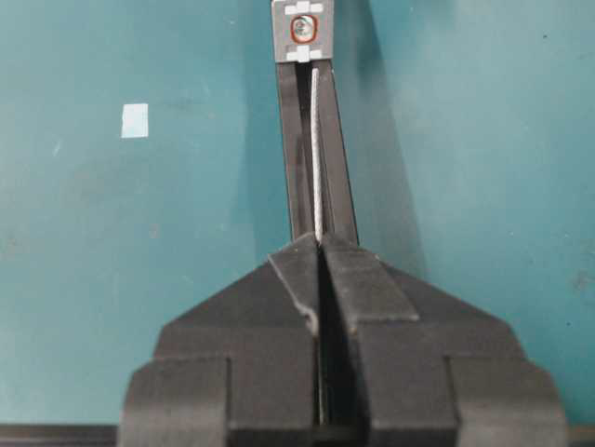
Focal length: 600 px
Report the point-to-point distance between the spot at <122, 161> and the metal fitting at <301, 30>. Report lengths in cm.
around 8.7 cm

Point to a black rail, then give the depth in cm.
<295, 158>, 19.1 cm

